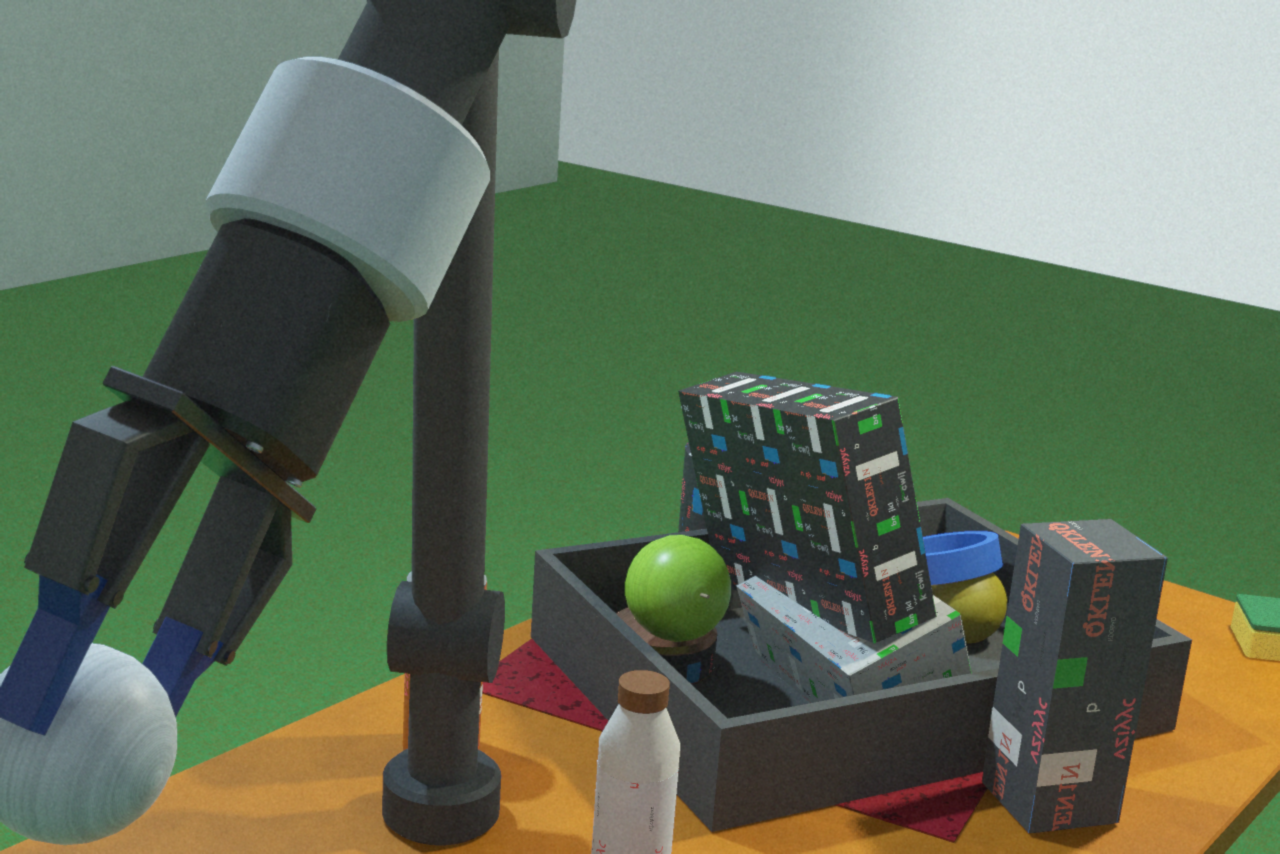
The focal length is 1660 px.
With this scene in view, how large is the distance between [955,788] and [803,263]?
463.4 centimetres

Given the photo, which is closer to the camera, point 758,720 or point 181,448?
point 181,448

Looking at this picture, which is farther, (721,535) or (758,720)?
(721,535)

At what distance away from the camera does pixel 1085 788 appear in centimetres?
109.5

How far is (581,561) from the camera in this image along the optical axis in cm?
130.8

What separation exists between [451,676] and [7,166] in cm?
402.0

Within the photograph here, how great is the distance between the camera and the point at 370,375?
13.559 ft

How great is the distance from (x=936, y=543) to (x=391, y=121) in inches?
38.94

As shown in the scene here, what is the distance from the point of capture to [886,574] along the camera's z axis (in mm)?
1155

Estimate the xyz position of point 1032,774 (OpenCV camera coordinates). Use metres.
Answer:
(0.258, 0.228, 1.087)

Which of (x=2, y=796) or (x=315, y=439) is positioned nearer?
(x=2, y=796)

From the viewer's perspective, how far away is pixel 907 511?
115.8cm

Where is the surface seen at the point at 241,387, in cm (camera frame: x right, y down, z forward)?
(-11.3, -1.1, 46.9)

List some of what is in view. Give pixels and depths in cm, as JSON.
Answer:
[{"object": "box", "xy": [812, 498], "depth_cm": 117.4}]

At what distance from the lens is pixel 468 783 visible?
1043mm

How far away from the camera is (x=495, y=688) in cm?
123.6

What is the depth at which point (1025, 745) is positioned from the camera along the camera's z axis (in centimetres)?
109.4

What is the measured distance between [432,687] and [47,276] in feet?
13.54
